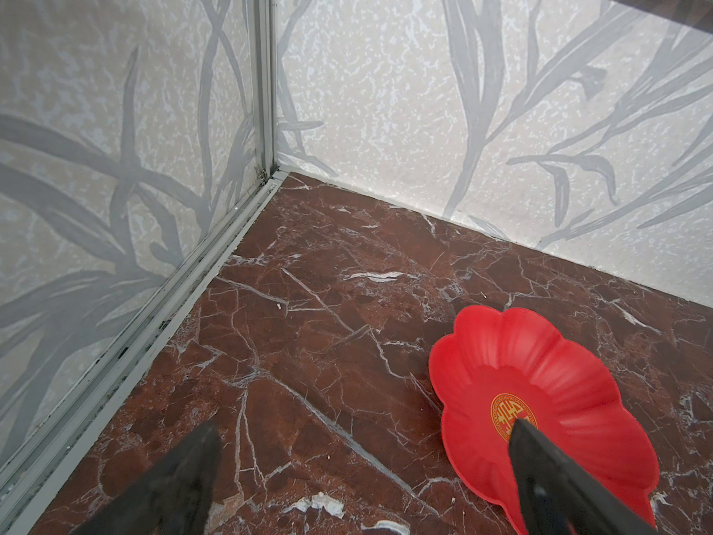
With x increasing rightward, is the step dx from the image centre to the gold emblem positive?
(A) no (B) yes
B
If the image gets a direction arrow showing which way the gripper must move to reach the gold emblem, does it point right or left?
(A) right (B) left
A
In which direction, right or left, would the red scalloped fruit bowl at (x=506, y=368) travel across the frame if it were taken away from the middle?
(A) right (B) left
A
